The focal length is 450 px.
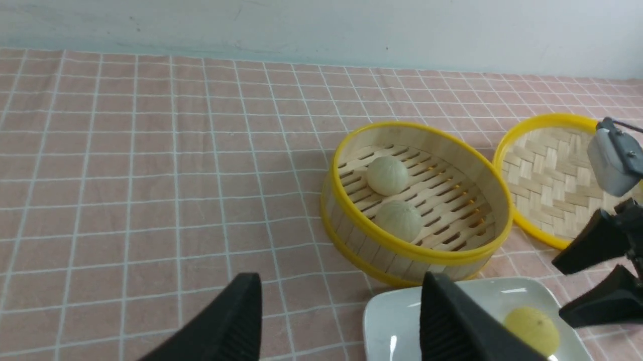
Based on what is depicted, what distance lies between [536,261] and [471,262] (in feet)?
0.48

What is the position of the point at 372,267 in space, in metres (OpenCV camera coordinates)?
(0.053, 0.089, 0.493)

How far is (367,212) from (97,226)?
29.0 cm

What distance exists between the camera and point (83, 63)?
645mm

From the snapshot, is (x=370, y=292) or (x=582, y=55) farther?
(x=582, y=55)

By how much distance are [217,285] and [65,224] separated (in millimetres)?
166

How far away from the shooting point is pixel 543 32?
2.875 feet

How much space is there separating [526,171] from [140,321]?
547 millimetres

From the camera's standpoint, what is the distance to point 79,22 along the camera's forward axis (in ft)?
2.14

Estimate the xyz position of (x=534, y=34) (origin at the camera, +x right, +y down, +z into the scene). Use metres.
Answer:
(0.403, -0.292, 0.875)

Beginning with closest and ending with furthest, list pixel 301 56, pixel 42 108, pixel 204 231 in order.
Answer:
pixel 204 231
pixel 42 108
pixel 301 56

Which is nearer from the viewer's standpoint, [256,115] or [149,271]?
[149,271]

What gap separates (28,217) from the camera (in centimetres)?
45.4

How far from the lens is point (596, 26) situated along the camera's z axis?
899 millimetres

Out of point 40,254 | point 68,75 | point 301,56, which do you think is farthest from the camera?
point 301,56

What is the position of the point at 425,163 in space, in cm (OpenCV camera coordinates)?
(14.0, -3.1, 62.4)

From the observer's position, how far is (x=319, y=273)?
0.49 meters

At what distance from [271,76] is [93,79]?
0.841 ft

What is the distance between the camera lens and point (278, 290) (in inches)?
18.14

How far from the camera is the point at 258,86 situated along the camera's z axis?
0.70 m

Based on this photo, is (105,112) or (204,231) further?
(105,112)

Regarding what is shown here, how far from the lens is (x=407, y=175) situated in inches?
22.06

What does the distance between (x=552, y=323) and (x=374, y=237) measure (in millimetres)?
199
